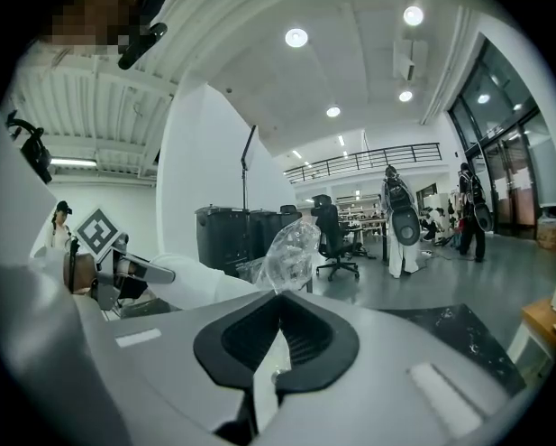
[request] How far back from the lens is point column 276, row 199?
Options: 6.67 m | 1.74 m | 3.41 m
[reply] 3.41 m
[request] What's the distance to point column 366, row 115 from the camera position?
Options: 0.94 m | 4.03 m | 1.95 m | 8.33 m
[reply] 4.03 m
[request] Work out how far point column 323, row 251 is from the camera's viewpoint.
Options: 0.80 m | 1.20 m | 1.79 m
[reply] 1.79 m
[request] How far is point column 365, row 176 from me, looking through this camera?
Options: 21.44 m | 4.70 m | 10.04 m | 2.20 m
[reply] 4.70 m
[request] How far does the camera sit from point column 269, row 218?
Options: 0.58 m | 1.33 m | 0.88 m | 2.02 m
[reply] 2.02 m
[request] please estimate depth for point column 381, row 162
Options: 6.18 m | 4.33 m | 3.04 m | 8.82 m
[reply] 4.33 m
